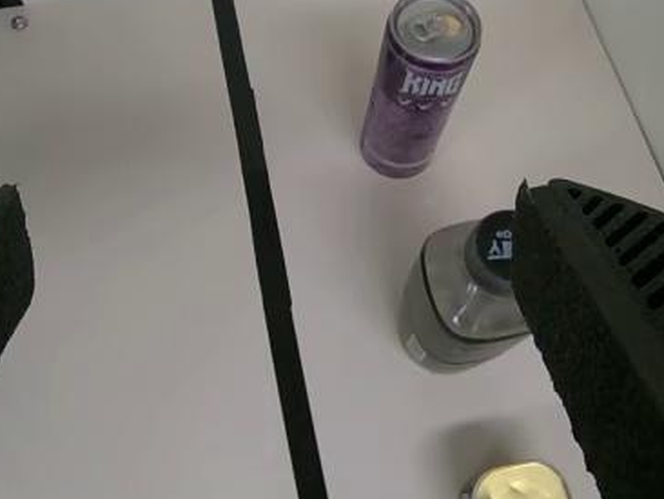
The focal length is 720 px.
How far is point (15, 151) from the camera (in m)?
0.53
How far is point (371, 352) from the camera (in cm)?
47.9
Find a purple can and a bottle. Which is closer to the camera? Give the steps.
Purple can: pixel (432, 40), depth ≈ 41.2 cm
Bottle: pixel (459, 322), depth ≈ 36.6 cm
Depths: 36.6 < 41.2
Answer: bottle
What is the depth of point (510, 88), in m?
0.58
